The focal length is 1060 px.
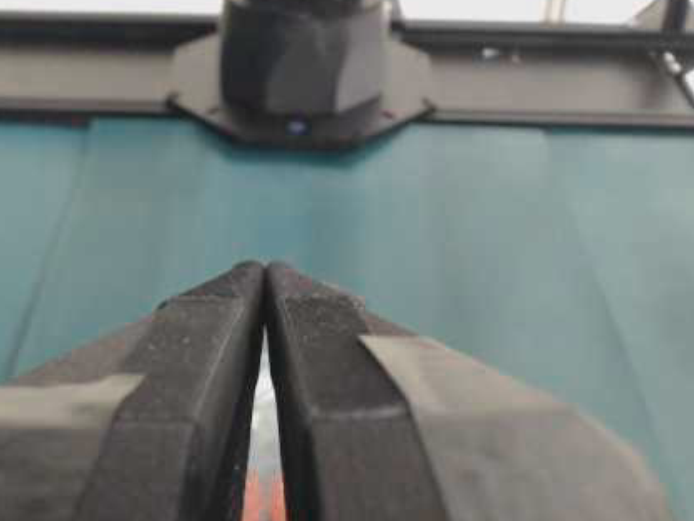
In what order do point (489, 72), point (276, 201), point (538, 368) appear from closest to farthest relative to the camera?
point (538, 368), point (276, 201), point (489, 72)

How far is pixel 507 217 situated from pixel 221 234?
0.184 metres

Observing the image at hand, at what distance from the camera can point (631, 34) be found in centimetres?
93.9

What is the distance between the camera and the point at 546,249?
65.4 centimetres

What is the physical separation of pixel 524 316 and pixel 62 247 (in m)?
0.273

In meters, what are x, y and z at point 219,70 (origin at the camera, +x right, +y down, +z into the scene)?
(-0.101, -0.150, 0.835)

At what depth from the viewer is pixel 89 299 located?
0.584 meters

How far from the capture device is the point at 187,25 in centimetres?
92.3

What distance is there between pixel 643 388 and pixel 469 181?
0.735ft

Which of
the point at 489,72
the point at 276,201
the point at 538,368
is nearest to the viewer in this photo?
the point at 538,368

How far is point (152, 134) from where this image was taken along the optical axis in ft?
2.493

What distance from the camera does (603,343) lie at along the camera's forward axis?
0.576 m

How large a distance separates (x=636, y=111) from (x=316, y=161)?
26.6 centimetres

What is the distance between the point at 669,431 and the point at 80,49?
0.596m

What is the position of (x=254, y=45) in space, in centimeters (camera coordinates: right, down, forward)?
(-6.5, -15.1, 74.4)

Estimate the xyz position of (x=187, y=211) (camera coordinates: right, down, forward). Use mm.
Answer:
(-101, -31, 670)

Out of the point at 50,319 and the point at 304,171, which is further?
the point at 304,171

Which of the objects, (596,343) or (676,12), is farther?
(676,12)

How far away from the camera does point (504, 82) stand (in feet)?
2.851

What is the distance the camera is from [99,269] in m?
0.610

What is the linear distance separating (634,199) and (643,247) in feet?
0.201

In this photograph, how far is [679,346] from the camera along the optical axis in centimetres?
57.8

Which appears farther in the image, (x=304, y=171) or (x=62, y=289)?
(x=304, y=171)
